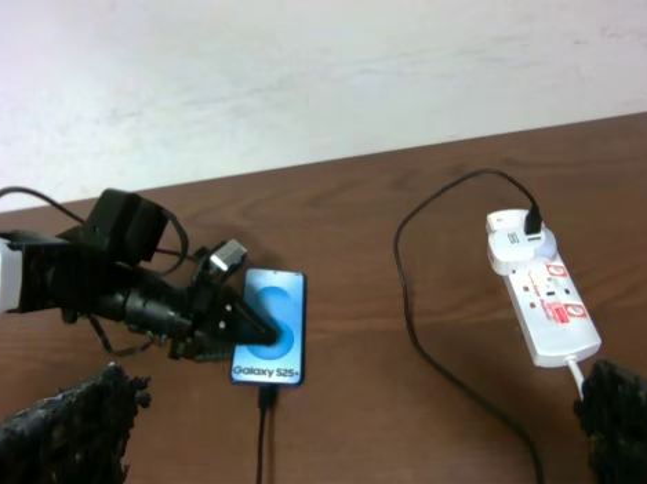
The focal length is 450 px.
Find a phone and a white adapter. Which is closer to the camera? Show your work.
Phone: pixel (265, 364), depth ≈ 48.5 cm
White adapter: pixel (563, 338), depth ≈ 42.5 cm
Comparison: 42.5 < 48.5
Closer to the camera: white adapter
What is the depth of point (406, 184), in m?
0.68
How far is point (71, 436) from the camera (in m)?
0.07
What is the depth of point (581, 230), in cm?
54.5
